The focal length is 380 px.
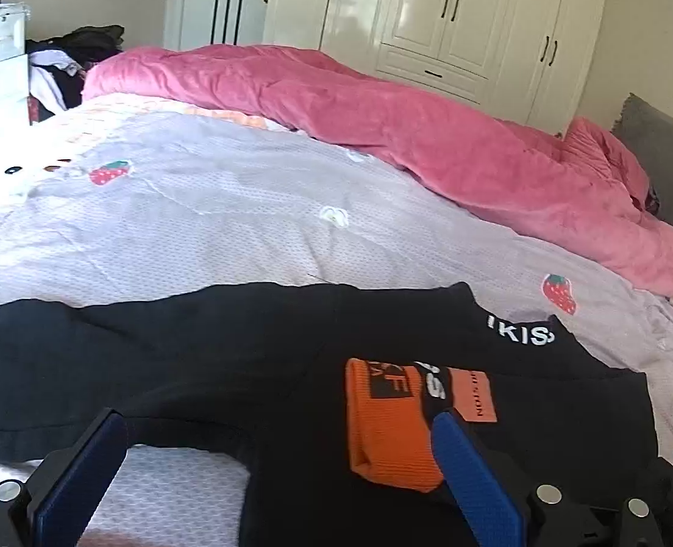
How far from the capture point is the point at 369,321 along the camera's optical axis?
28.7cm

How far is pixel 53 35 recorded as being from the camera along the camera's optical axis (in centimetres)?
133.6

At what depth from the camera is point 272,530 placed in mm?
141

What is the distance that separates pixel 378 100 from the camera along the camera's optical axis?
2.064 ft

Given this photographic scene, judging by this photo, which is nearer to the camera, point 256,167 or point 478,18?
point 256,167

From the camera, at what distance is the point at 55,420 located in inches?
5.47

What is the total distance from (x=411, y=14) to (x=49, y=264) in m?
2.692

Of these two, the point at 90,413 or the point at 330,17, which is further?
the point at 330,17

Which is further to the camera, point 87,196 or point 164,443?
point 87,196

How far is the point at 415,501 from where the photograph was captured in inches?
7.16

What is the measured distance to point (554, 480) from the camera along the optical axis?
208 millimetres

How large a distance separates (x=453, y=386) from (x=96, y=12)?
9.031ft

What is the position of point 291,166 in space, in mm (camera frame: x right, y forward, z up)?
(-57, 492, 146)

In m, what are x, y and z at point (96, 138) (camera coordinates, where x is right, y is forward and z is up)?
(-0.374, 0.487, 0.232)

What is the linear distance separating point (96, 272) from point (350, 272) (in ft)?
0.743

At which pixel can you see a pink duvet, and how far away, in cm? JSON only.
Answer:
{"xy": [400, 124], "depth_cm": 60.9}

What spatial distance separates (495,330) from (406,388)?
14.3cm

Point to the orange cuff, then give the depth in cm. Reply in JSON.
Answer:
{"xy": [388, 441], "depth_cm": 20.2}

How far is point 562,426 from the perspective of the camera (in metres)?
0.257
